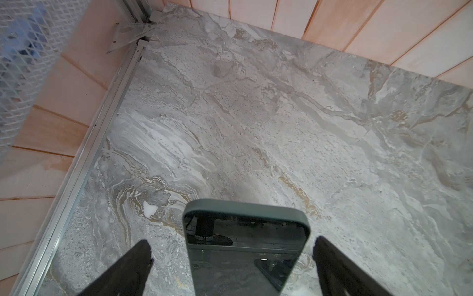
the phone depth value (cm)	9
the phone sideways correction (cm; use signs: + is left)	-1
